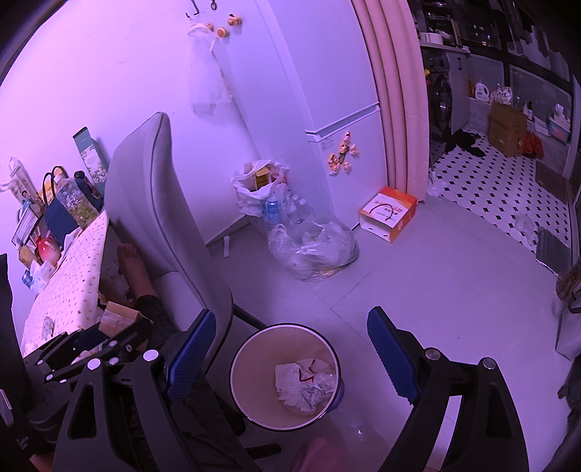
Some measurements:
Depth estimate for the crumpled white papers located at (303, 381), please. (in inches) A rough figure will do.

22

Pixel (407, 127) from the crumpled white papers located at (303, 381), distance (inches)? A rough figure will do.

43

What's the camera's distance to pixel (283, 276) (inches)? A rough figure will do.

43

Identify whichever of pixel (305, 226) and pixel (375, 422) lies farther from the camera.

pixel (305, 226)

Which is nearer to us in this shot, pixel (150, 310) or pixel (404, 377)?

pixel (404, 377)

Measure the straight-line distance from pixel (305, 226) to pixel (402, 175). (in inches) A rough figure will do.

24

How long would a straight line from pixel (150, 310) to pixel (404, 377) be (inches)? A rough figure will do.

24

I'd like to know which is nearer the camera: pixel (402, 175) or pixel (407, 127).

pixel (407, 127)

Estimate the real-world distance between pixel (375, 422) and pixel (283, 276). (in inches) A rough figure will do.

31

